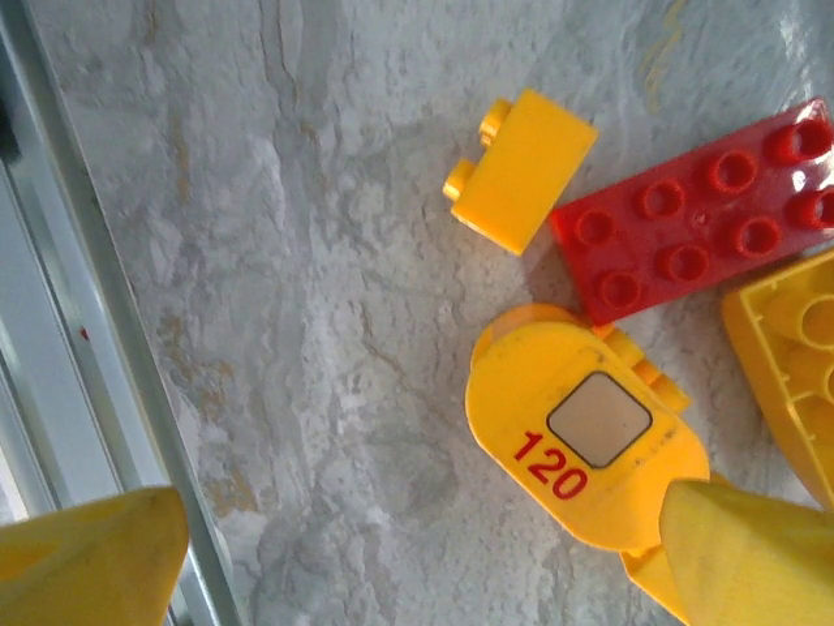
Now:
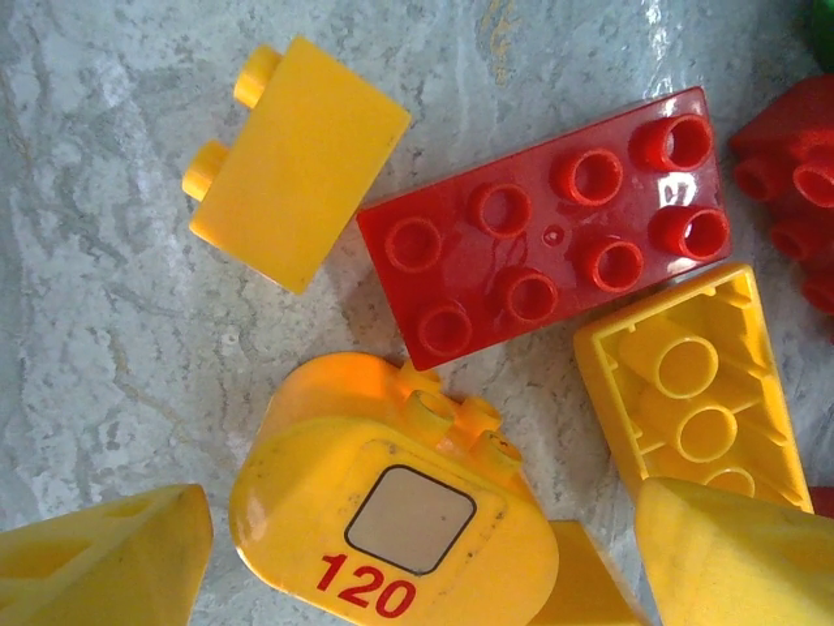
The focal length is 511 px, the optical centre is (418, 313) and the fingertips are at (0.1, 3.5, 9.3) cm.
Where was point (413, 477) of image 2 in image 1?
[610, 384]
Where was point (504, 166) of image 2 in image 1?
[662, 169]
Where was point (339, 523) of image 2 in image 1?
[545, 408]
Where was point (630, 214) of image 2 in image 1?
[765, 199]
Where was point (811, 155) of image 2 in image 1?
out of view
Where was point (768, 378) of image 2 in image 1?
out of view
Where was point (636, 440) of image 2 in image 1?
[785, 384]
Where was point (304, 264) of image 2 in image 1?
[522, 233]
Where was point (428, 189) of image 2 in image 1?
[604, 190]
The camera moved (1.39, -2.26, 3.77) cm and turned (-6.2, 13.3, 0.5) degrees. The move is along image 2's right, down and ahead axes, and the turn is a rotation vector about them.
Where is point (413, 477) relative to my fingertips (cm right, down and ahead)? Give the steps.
Same point in image 1: (610, 384)
Lens distortion: small
With the camera's turn undone = (610, 384) rotated by (6.2, -13.3, -0.5) degrees = (483, 325)
Disparity in y = 325 − 477 = -152 px
Pixels from centre = 325 − 313 = 12 px
Depth = (focal length × move down − pixels from centre × move ahead) ÷ disparity = (511 × (-2.26) − 12 × 3.77) ÷ (-152) = (-1154.86 − 45.24) ÷ (-152) = -1200.1 ÷ (-152) = 7.9 cm
Right of the camera = (x − centre x) × depth ÷ focal length = (413 − 418) × 7.9 ÷ 511 = -0.1 cm
Down from the camera = (y − centre y) × depth ÷ focal length = (477 − 313) × 7.9 ÷ 511 = 2.5 cm
From the fingertips = (right, down, depth) − fingertips = (-0.1, 2.5, 7.9) − (0.1, 3.5, 9.3) = (-0.2, -1.0, -1.4) cm
Between the fingers? maybe
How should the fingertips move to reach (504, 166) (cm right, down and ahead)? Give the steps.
Same point in image 1: (662, 169)
Lens distortion: small
With the camera's turn undone = (662, 169) rotated by (6.2, -13.3, -0.5) degrees = (533, 119)
Disparity in y = 119 − 166 = -47 px
Pixels from centre = 119 − 313 = -194 px
Depth = (focal length × move down − pixels from centre × move ahead) ÷ disparity = (511 × (-2.26) − (-194) × 3.77) ÷ (-47) = (-1154.86 − (-731.38)) ÷ (-47) = -423.48 ÷ (-47) = 9.0 cm
Right of the camera = (x − centre x) × depth ÷ focal length = (504 − 418) × 9.0 ÷ 511 = 1.5 cm
Down from the camera = (y − centre y) × depth ÷ focal length = (166 − 313) × 9.0 ÷ 511 = -2.6 cm
From the fingertips = (right, down, depth) − fingertips = (1.5, -2.6, 9.0) − (0.1, 3.5, 9.3) = (1.4, -6.1, -0.3) cm
Between the fingers? no
